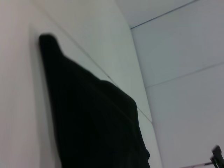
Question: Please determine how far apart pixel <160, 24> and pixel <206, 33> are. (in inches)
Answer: About 9.3 inches, straight-line.

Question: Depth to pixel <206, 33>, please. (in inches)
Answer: Around 39.3 inches.

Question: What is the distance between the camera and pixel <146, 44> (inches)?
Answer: 44.3 inches from the camera.

